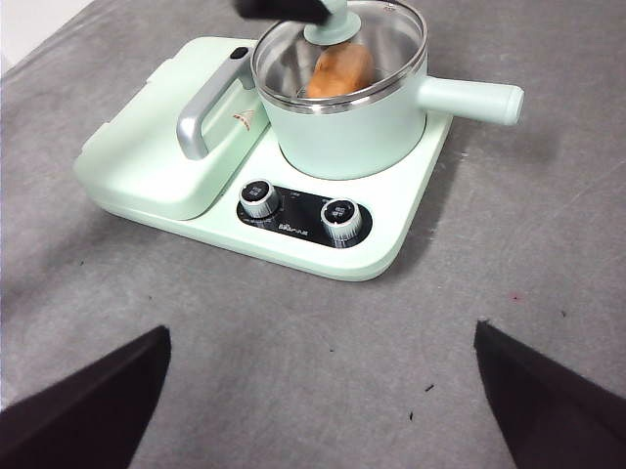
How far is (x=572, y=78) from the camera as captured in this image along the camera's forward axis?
0.510 meters

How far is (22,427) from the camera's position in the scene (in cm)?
7.4

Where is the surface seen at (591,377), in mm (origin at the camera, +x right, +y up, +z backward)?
(198, -106, -325)

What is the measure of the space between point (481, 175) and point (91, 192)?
15.97 inches

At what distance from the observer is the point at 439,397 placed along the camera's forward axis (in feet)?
1.110

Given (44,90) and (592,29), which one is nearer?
(592,29)

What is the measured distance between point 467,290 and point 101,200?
1.241 feet

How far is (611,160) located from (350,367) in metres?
0.324

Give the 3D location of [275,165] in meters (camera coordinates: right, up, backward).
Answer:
(-0.046, 0.068, -0.445)

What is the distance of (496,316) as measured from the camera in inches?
14.42

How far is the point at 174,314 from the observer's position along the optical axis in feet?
1.412

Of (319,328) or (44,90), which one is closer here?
(319,328)

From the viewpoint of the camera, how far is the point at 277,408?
358 mm

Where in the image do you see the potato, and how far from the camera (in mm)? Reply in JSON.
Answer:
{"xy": [339, 70], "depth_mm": 379}

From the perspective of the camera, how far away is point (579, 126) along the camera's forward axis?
18.35 inches

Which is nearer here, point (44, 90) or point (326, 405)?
point (326, 405)

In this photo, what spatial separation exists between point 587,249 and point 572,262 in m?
0.019

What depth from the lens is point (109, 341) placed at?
0.428 metres
